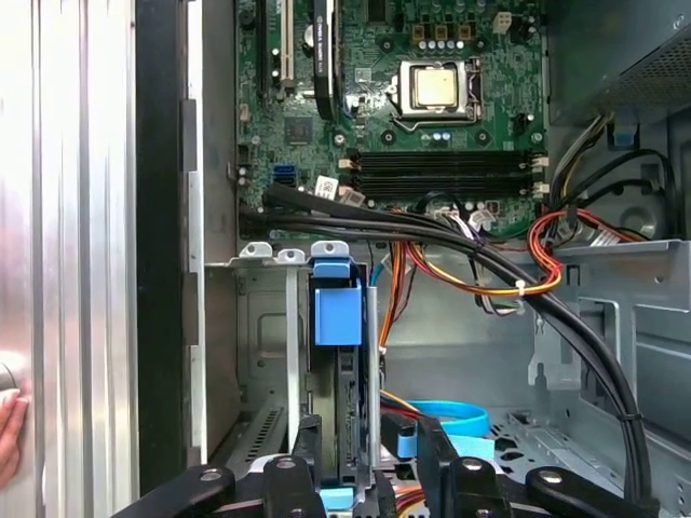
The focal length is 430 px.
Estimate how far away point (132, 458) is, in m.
0.349
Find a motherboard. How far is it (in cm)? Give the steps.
Location: (378, 103)
Opposite edges: (238, 117), (542, 117)
Apparent size = 542 - 238 = 304 px
Physical size ≈ 24.3 cm
Distance = focal length * physical size / apparent size = 430 * 24.3 / 304 = 34.4 cm
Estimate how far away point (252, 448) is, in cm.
25.8
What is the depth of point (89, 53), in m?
0.356
